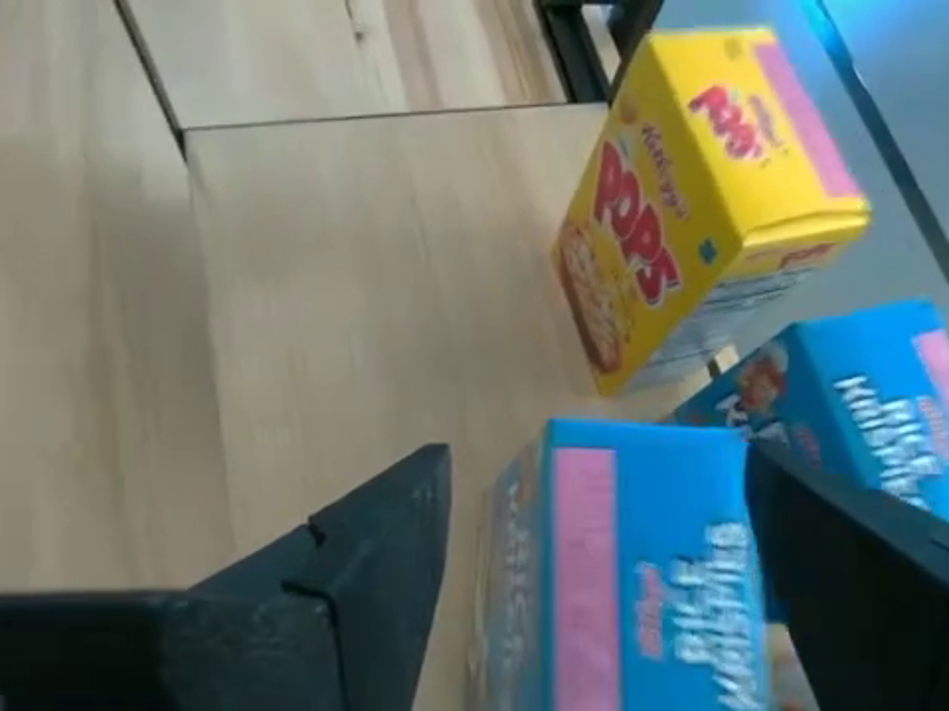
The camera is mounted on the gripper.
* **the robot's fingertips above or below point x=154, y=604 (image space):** above
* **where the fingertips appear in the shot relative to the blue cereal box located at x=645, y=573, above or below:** above
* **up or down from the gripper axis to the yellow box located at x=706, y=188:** up
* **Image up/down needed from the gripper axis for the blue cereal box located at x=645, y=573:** down
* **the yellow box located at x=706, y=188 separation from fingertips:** 9 centimeters
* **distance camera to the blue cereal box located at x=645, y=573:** 12 centimeters
